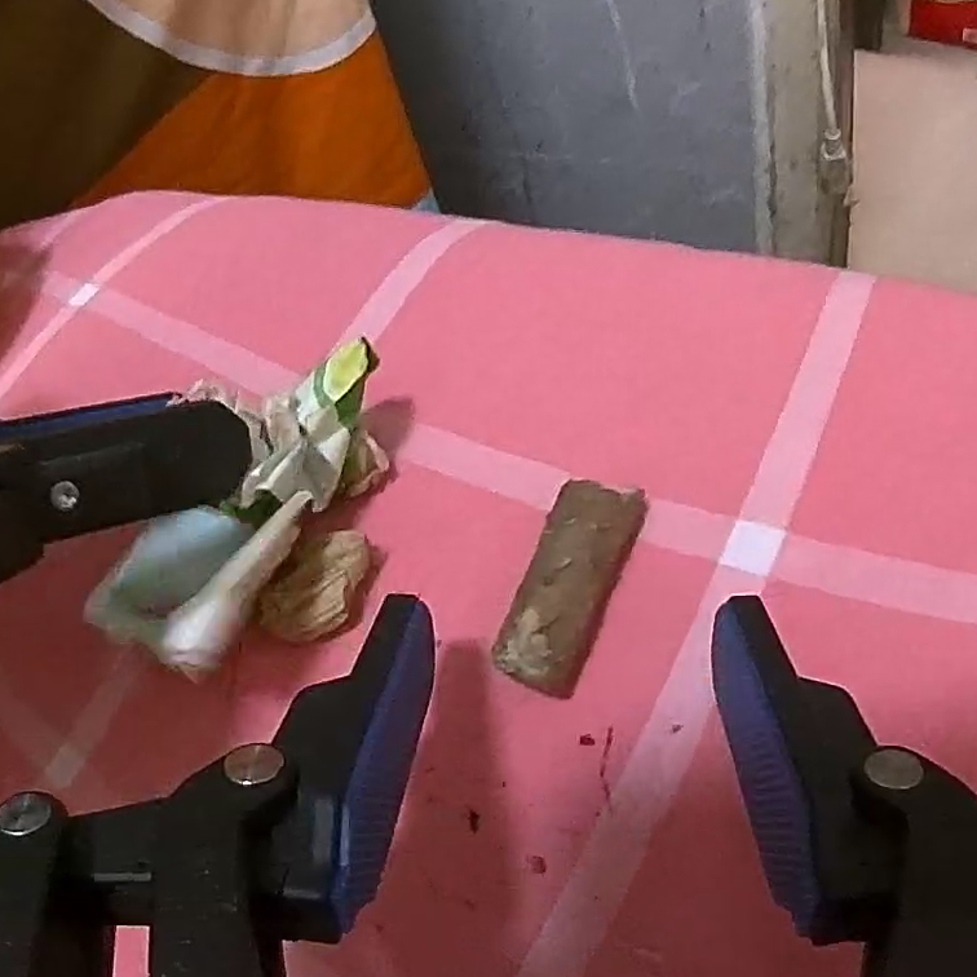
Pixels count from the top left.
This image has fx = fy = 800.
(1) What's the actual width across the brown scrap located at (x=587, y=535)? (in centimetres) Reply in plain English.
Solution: 1.3 cm wide.
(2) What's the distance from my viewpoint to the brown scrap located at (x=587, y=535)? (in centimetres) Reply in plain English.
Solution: Somewhere near 12.9 cm.
